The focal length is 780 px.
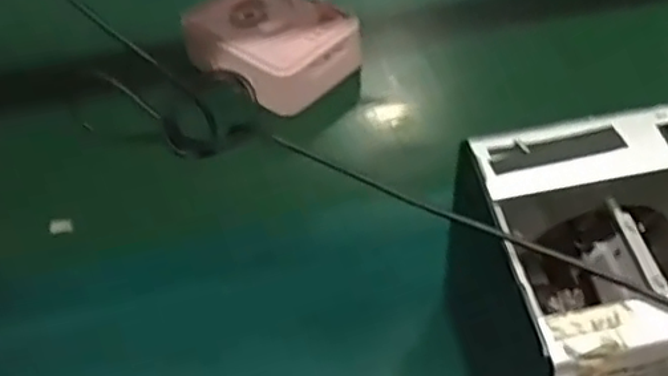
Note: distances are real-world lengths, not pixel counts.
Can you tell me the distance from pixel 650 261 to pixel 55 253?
0.387 m

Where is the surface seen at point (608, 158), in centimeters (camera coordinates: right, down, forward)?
(12.7, -1.4, 35.7)

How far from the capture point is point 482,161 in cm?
35.9

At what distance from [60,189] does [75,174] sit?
0.050ft

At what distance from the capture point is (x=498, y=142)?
36.5cm

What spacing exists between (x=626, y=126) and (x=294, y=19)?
1.090ft

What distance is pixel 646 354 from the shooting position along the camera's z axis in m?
0.302

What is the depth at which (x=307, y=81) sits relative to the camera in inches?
23.93

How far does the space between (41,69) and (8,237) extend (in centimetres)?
27.2

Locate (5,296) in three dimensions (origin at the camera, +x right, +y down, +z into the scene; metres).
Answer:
(-0.211, 0.070, 0.517)

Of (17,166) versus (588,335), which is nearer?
(588,335)

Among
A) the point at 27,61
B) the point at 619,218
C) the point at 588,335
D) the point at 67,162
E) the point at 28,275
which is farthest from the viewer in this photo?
the point at 27,61

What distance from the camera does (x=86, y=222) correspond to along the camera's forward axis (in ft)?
1.831

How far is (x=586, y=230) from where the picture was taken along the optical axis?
1.307 ft

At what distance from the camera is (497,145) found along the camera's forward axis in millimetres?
364

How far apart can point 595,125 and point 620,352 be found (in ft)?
0.386

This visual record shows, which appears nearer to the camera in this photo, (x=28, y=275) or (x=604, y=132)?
(x=604, y=132)

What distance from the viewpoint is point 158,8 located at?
0.921 meters

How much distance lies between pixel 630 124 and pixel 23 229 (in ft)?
1.333

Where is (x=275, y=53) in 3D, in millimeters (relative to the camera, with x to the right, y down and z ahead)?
(-45, -104, 612)

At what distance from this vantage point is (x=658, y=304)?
307 mm

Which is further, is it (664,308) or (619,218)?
(619,218)

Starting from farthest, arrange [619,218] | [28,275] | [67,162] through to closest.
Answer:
[67,162] > [28,275] > [619,218]
